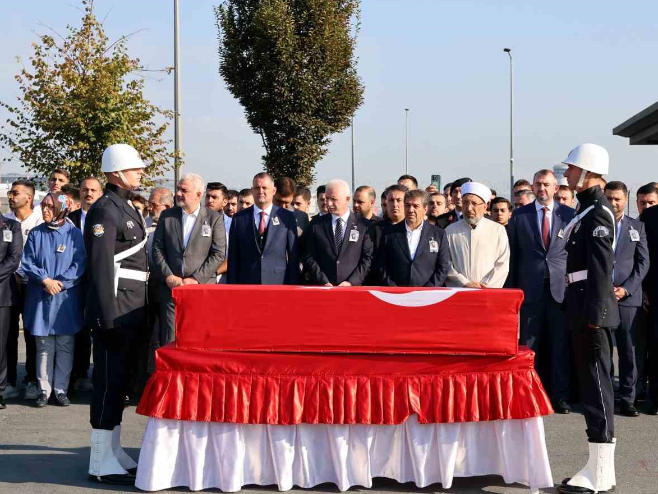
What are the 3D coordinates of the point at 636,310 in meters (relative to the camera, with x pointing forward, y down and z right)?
(9.40, 0.63, 3.05)

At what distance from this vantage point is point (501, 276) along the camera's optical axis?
8835mm

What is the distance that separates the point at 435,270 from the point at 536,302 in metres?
1.41

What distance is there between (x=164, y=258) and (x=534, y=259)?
11.8ft

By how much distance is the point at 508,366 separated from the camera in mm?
6179

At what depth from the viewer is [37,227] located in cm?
947

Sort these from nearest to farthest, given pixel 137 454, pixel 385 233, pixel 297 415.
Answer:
pixel 297 415, pixel 137 454, pixel 385 233

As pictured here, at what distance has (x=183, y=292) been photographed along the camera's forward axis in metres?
6.17

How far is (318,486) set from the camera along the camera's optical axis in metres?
6.37

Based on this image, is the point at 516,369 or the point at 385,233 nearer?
the point at 516,369

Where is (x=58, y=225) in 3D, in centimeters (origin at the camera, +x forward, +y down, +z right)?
(947, -21, -270)

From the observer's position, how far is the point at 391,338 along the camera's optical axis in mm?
6132

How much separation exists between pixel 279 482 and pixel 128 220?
2.09m

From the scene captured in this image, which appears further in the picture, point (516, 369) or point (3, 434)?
point (3, 434)

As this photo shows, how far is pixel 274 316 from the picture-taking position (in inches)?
242

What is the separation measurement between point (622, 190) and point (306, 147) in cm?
2144

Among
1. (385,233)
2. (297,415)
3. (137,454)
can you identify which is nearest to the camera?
(297,415)

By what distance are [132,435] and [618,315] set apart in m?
4.03

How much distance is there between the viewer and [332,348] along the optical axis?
6.16 m

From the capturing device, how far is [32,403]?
9431 millimetres

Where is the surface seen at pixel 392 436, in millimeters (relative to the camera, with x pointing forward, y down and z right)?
(6253, 1248, 418)

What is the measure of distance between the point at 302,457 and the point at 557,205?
461 centimetres

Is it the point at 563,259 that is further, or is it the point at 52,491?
the point at 563,259
